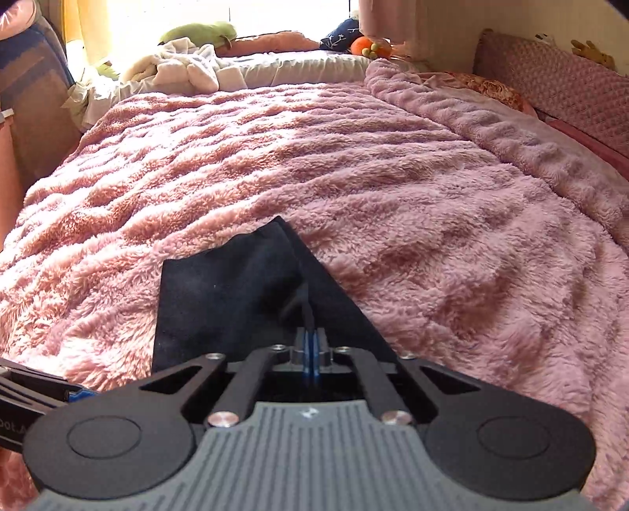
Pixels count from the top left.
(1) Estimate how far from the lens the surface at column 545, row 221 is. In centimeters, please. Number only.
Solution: 28.9
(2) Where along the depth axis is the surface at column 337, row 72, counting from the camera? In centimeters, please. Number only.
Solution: 102.0
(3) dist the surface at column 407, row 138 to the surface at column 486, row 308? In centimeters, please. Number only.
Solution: 41.2
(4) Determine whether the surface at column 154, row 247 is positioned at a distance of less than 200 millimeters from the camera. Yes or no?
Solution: No
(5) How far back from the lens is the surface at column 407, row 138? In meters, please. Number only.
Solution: 0.503
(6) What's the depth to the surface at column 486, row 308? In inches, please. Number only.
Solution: 7.8
